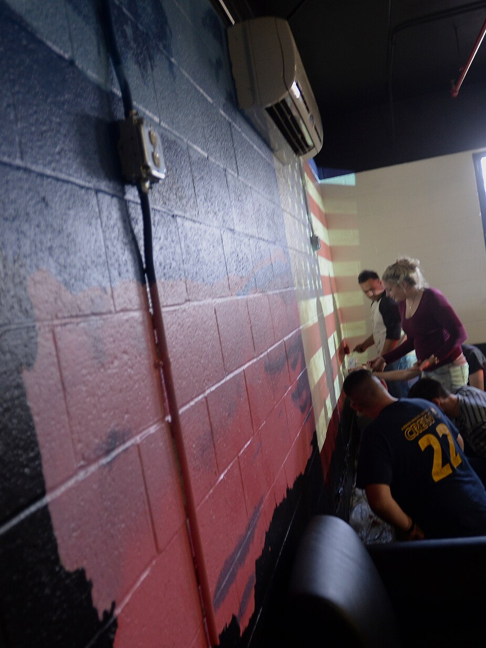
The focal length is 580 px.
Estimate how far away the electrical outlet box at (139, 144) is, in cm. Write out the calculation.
Edges: (133, 112), (143, 181)
Actual span: about 13.5 cm
Span in the image = sqrt((143 - 133)^2 + (181 - 112)^2) = 70 px
Distance from the camera = focal length * actual span / span in the image = 580 * 13.5 / 70 = 111.9 cm
